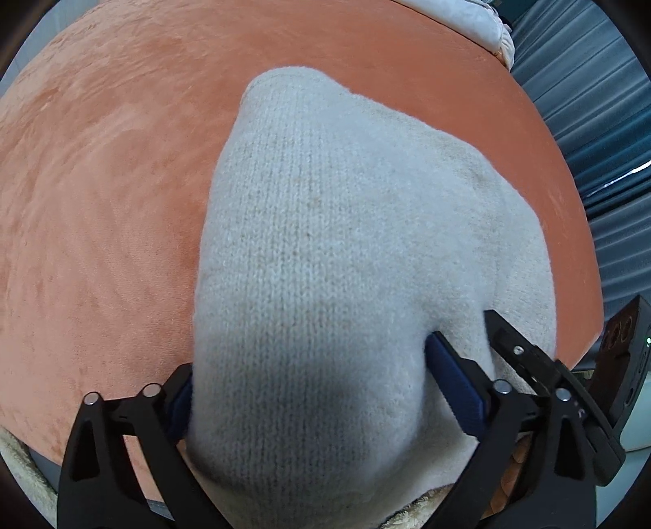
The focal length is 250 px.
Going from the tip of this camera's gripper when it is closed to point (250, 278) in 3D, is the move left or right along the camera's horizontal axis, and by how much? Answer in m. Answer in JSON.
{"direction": "left", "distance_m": 0.024}

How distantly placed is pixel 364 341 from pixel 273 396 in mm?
36

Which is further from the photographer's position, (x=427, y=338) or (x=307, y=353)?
(x=427, y=338)

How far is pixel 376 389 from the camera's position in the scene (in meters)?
0.081

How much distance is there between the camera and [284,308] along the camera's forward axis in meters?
0.076

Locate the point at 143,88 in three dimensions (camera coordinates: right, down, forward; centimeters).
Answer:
(-17.1, -16.5, 14.4)

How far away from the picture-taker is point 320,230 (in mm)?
88

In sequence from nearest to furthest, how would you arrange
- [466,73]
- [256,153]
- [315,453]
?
[315,453] → [256,153] → [466,73]

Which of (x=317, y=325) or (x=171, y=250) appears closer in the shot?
(x=317, y=325)

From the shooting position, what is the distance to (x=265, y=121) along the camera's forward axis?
101 millimetres

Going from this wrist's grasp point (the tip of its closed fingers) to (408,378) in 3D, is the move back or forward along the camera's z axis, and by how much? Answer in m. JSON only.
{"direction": "back", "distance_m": 0.039}

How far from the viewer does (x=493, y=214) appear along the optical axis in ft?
0.504

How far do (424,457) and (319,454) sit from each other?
79 millimetres

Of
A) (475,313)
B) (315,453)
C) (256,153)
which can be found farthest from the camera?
(475,313)

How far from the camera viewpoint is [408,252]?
0.111 metres

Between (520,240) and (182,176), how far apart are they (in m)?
0.255

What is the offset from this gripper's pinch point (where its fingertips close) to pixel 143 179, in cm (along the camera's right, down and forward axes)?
(-12.3, -9.2, 0.0)

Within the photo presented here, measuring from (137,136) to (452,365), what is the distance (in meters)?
0.245

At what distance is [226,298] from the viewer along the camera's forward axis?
77 millimetres

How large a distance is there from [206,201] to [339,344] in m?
0.120

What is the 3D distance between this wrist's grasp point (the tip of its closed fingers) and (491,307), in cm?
11.1

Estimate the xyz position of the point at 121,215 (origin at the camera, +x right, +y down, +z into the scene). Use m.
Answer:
(-0.132, -0.032, 0.121)

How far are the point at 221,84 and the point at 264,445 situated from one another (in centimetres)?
25.3

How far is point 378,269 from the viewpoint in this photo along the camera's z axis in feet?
0.313

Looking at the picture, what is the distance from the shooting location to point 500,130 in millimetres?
323

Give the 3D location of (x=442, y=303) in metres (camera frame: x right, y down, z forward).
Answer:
(0.059, 0.020, 0.115)

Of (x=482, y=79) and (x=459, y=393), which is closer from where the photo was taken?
(x=459, y=393)
